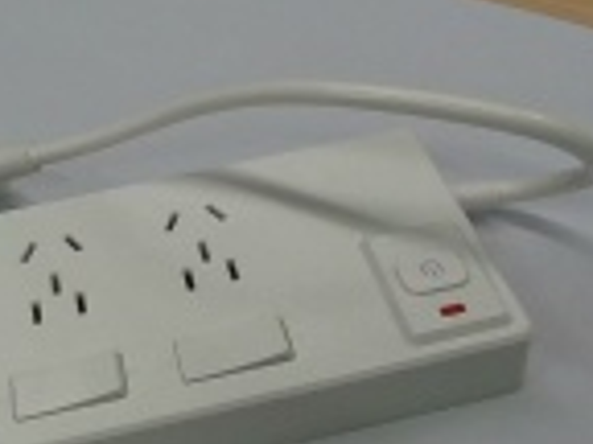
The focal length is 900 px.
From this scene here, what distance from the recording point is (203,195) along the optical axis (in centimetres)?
27.5

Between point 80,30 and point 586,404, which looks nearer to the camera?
point 586,404

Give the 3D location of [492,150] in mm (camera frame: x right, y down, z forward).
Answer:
(67, -26, 325)

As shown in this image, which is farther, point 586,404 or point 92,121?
point 92,121

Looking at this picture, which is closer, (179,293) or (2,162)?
(179,293)

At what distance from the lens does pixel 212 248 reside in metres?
0.260

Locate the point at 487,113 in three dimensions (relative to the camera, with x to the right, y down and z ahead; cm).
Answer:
(4.7, -2.8, 23.4)

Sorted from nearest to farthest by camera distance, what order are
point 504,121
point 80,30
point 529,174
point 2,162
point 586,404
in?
point 504,121, point 586,404, point 2,162, point 529,174, point 80,30

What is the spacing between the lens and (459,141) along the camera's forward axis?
0.328 metres

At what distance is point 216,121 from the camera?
13.22 inches

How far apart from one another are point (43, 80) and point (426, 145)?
15.4 cm

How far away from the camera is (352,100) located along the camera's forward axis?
24.1cm

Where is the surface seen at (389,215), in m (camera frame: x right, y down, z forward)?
(0.026, -0.002, 0.269)

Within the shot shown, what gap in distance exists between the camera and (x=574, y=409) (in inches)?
10.06

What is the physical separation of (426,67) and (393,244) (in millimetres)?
119

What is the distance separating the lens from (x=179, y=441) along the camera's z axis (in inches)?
9.08

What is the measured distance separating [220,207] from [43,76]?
13.0 cm

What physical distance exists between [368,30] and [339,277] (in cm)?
15.3

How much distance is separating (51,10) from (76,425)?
0.756 ft

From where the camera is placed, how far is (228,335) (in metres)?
0.238

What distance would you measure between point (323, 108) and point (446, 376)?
131 millimetres

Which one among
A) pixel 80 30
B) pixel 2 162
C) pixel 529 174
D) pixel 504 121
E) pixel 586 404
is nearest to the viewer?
pixel 504 121

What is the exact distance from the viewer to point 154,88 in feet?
1.148
